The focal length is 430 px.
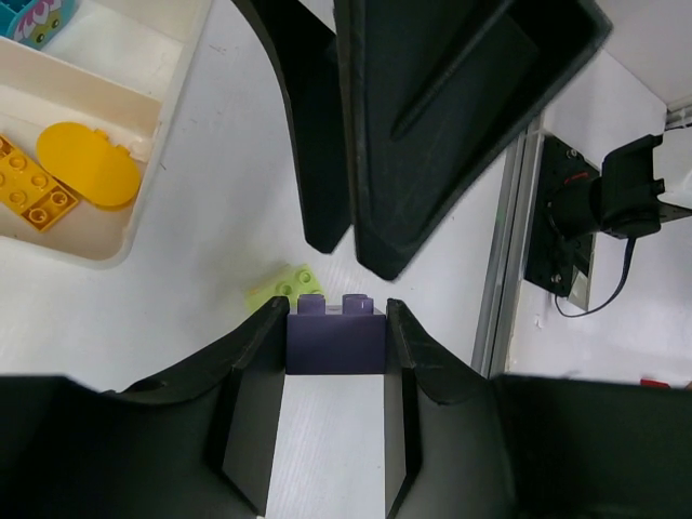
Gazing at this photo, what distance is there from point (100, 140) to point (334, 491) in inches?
12.89

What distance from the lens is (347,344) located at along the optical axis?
0.135 m

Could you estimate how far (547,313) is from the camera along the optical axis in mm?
502

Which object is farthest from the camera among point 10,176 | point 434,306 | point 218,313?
point 434,306

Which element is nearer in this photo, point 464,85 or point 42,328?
point 464,85

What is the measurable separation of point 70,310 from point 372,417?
0.849 ft

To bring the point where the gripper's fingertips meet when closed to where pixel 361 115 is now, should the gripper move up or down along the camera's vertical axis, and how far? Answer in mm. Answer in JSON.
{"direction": "up", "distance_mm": 52}

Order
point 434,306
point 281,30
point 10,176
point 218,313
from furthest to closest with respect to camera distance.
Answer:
1. point 434,306
2. point 218,313
3. point 10,176
4. point 281,30

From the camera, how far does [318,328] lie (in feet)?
0.438

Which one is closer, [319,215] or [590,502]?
[590,502]

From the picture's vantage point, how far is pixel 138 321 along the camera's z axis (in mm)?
310

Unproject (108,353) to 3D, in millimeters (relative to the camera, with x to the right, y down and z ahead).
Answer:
(-168, 63, 298)

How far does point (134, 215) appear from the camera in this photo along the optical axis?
0.231 meters

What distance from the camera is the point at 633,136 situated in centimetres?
63.3

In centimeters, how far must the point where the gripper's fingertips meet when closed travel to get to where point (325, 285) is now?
23.3

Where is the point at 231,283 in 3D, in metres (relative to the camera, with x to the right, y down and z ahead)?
(-0.092, 0.016, 0.344)

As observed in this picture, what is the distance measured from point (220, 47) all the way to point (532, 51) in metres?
0.327

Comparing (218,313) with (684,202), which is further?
(684,202)

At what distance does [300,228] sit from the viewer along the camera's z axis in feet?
1.237

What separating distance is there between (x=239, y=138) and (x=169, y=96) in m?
0.115

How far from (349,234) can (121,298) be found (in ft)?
0.651

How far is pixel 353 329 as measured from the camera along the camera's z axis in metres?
0.135

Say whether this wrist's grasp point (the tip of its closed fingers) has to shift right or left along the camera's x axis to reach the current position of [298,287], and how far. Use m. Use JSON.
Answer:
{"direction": "left", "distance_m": 0.026}

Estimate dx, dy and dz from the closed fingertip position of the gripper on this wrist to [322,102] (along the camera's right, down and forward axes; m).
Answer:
(-0.003, -0.082, 0.023)

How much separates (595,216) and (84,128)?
486 mm

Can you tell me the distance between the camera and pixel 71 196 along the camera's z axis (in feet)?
0.923

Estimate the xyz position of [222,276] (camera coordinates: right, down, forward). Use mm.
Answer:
(-99, 10, 341)
